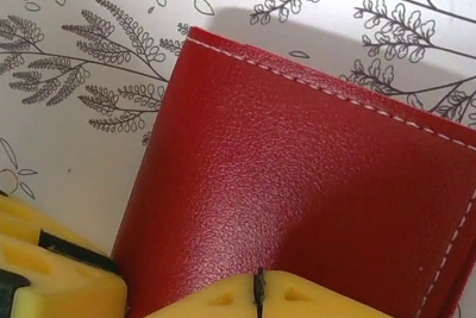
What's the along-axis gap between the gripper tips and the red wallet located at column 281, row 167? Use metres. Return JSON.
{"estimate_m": 0.015}

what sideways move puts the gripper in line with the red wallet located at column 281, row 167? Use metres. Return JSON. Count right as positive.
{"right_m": 0.005}

